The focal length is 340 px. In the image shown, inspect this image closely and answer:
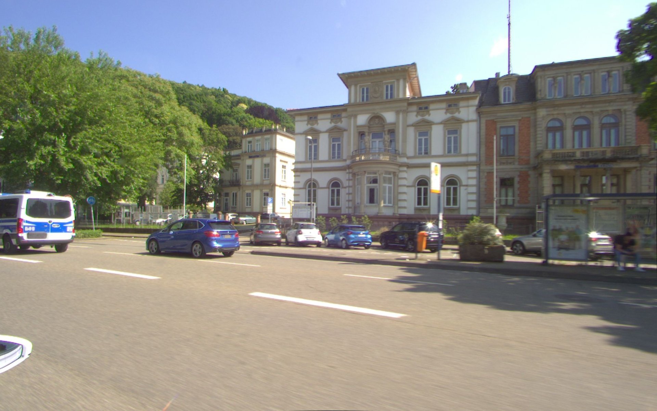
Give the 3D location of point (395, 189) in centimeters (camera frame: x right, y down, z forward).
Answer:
(581, -188, 2942)

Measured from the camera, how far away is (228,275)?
28.8 feet

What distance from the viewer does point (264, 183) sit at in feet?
171

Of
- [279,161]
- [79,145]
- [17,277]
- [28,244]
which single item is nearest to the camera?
[17,277]

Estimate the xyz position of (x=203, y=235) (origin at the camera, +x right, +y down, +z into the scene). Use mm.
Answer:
(-4870, 863, 13012)

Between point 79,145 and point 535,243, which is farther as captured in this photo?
point 79,145

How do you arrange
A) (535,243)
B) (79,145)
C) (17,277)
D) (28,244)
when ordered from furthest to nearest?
(79,145) > (535,243) > (28,244) > (17,277)

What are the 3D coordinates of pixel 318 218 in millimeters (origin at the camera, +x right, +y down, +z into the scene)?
(-882, 529, 27420)

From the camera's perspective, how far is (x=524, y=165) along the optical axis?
1080 inches

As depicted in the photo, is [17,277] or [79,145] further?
[79,145]

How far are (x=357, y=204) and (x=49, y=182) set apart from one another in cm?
2390

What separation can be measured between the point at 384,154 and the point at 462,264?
1793 centimetres

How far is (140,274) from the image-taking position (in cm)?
847

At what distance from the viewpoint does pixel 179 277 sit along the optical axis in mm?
8139

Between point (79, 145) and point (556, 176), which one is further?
point (556, 176)

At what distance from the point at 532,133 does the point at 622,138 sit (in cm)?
589

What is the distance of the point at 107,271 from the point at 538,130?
98.2 feet

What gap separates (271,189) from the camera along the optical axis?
5122cm

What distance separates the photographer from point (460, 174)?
29074mm

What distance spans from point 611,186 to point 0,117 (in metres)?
44.4

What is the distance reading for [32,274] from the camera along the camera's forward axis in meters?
8.38

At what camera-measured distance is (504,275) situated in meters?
10.4

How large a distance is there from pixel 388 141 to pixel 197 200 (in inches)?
1606
